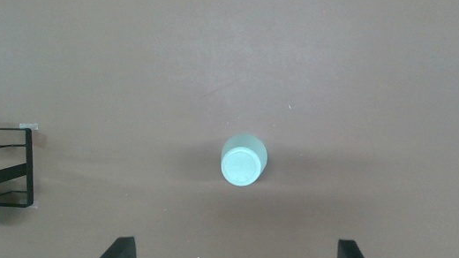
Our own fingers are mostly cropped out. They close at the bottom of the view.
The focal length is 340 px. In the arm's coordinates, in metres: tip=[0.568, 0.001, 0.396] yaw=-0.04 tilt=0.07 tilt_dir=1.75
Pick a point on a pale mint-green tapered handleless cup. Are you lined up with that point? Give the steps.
Pale mint-green tapered handleless cup: pixel (244, 155)
Going straight down, the gripper lands at: (256, 154)
Error right in the image ~ -0.017 m
Error up in the image ~ 0.000 m
Image right, in the arm's axes = (cos(yaw), sin(yaw)) = (cos(-0.04), sin(-0.04)) = (0.999, -0.040)
Image up, in the arm's axes = (-sin(yaw), cos(yaw)) = (0.040, 0.999)
Move = error right * image right + error up * image up = -0.017 * (0.999, -0.040) + 0.000 * (0.040, 0.999) = (-0.017, 0.001) m
New position = tip + move = (0.568, 0.001) + (-0.017, 0.001) = (0.551, 0.002) m
Length of the move = sqrt((-0.017)**2 + 0.001**2) = 0.017 m
Lined up (within 0.02 m)? 0.017 < 0.02, so yes
